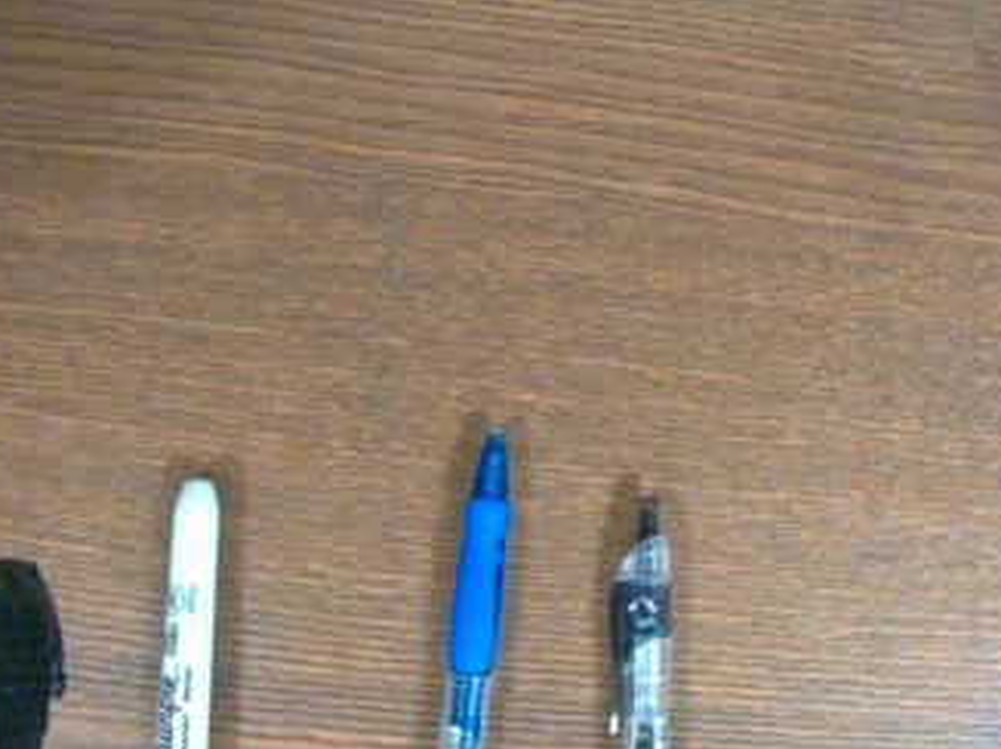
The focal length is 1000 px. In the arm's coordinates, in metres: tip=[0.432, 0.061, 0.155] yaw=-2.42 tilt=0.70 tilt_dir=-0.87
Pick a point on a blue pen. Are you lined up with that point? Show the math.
Blue pen: pixel (488, 513)
Going straight down, the gripper lands at: (540, 550)
Gap right in the image: about -0.013 m
Gap up in the image: about 0.008 m
Image right, in the arm's axes = (cos(yaw), sin(yaw)) = (cos(-2.42), sin(-2.42)) = (-0.751, -0.661)
Image up, in the arm's axes = (-sin(yaw), cos(yaw)) = (0.661, -0.751)
Move = gap right * image right + gap up * image up = -0.013 * (-0.751, -0.661) + 0.008 * (0.661, -0.751) = (0.015, 0.003) m
New position = tip + move = (0.432, 0.061) + (0.015, 0.003) = (0.447, 0.064) m
Length of the move = sqrt(0.015^2 + 0.003^2) = 0.015 m
Lined up (within 0.02 m)? 0.015 < 0.02, so yes
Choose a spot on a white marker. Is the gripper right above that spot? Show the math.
White marker: pixel (195, 519)
Going straight down, the gripper lands at: (540, 550)
Gap right in the image: about -0.084 m
Gap up in the image: about 0.006 m
Image right, in the arm's axes = (cos(yaw), sin(yaw)) = (cos(-2.42), sin(-2.42)) = (-0.751, -0.661)
Image up, in the arm's axes = (-sin(yaw), cos(yaw)) = (0.661, -0.751)
Move = gap right * image right + gap up * image up = -0.084 * (-0.751, -0.661) + 0.006 * (0.661, -0.751) = (0.067, 0.051) m
New position = tip + move = (0.432, 0.061) + (0.067, 0.051) = (0.499, 0.112) m
Length of the move = sqrt(0.067^2 + 0.051^2) = 0.084 m
Lined up (within 0.02 m)? 0.084 >= 0.02, so no
